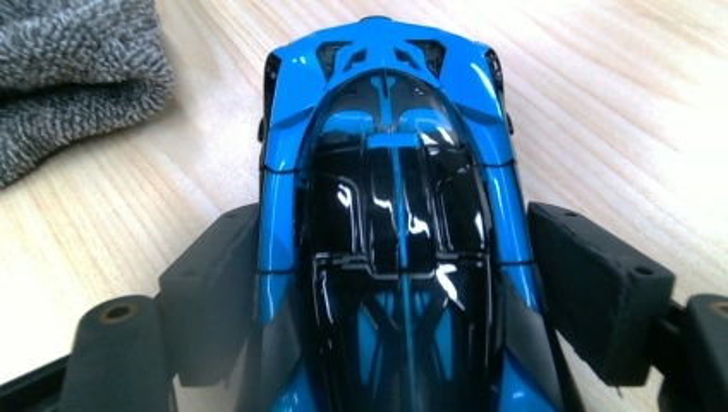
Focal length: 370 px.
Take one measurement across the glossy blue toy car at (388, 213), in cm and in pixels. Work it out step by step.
Actual size ≈ 5.4 cm
Opposite edges: (261, 213), (522, 213)
Apparent size = 522 - 261 = 261 px
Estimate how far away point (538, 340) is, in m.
0.064
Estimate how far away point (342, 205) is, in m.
0.068
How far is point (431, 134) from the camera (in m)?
0.077
